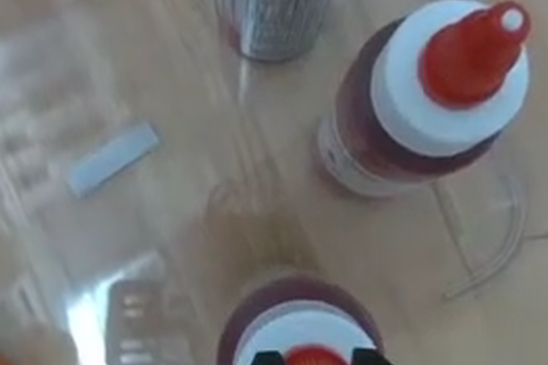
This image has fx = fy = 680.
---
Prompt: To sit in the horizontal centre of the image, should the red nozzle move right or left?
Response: Left

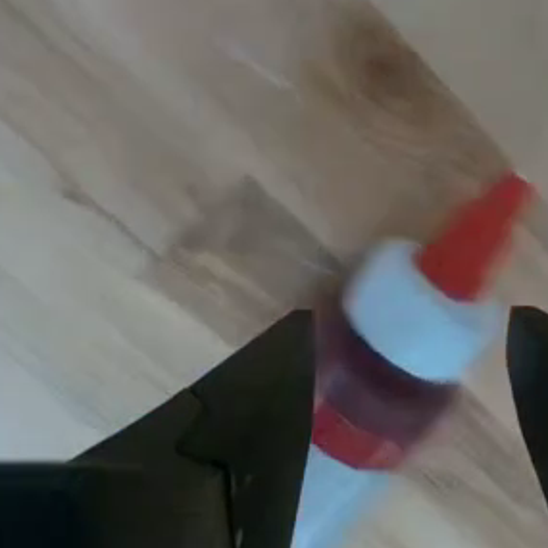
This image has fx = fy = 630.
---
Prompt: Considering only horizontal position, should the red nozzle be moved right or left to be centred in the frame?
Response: Left

